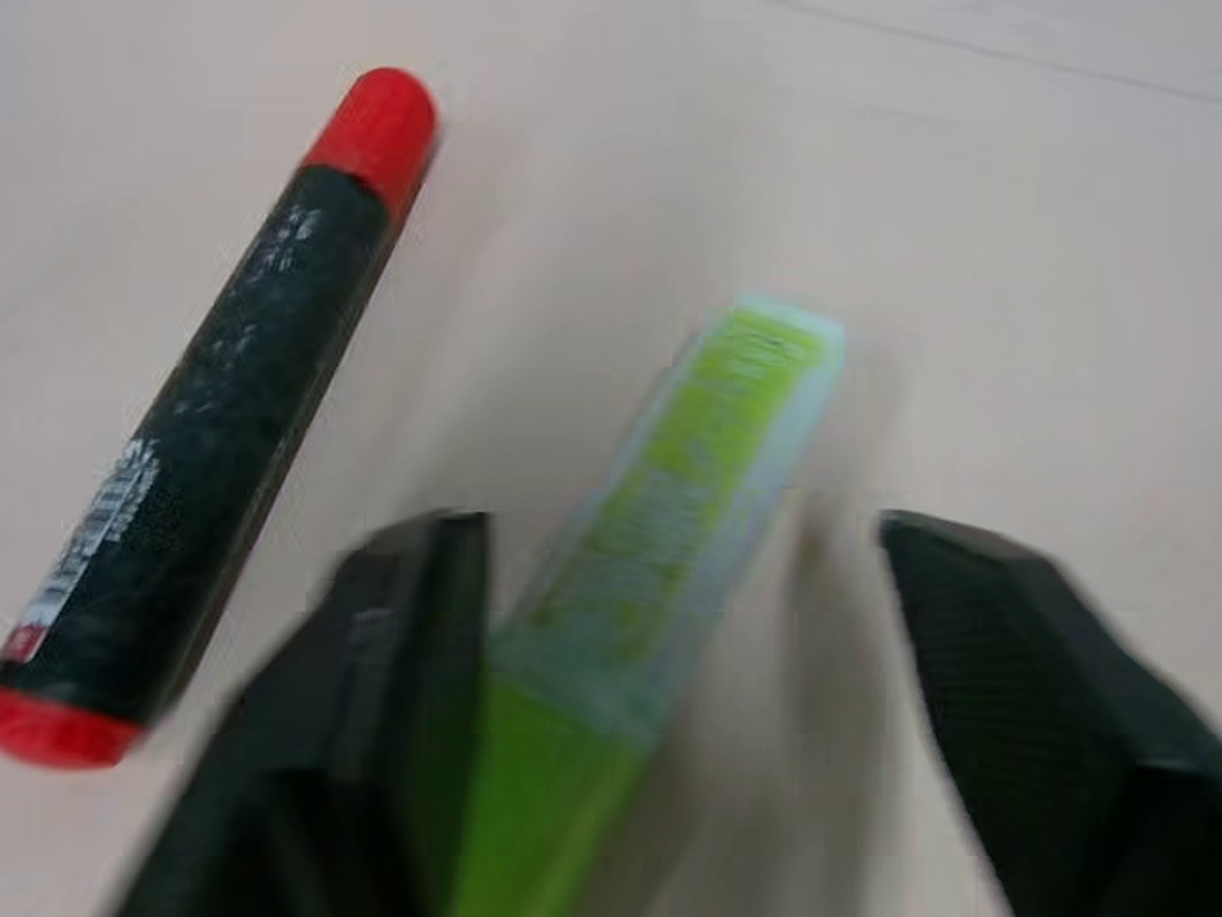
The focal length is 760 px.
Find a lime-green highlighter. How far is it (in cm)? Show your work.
Position in the image: (596, 654)
Edges: (541, 568), (701, 649)
Apparent size = sqrt((701 - 541)^2 + (649 - 568)^2) = 179 px
Real size: about 2.5 cm
Depth = focal length * real size / apparent size = 760 * 2.5 / 179 = 10.6 cm
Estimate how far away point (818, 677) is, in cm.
11.2
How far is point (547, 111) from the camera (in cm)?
16.4
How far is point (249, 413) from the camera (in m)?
0.110
